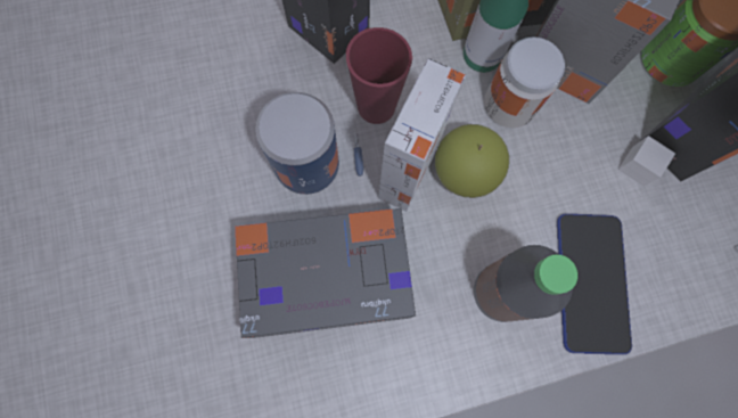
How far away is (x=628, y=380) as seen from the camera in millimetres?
1268

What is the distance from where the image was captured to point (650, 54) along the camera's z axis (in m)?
0.606

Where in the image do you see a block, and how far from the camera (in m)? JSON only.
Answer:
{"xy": [646, 161], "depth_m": 0.560}

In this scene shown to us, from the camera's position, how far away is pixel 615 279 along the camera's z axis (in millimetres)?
554

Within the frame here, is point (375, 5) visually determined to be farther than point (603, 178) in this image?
Yes

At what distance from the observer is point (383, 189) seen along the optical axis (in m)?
0.539

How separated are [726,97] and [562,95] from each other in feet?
0.599

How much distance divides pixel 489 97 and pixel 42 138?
0.509m

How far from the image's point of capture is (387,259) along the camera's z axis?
502mm

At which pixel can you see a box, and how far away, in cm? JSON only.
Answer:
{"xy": [322, 273], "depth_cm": 49.8}

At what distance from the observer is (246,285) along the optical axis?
0.494m

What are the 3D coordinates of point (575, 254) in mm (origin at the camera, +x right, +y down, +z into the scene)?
(229, 51, 561)

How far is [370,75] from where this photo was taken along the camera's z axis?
1.908 ft

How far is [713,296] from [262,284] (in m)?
0.492

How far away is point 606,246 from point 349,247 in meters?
0.291

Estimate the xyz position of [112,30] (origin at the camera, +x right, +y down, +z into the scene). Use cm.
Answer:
(-30.8, -21.5, 62.9)

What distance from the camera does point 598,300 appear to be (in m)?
0.549

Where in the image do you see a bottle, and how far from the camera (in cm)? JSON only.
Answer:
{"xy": [499, 15], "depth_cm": 51.7}
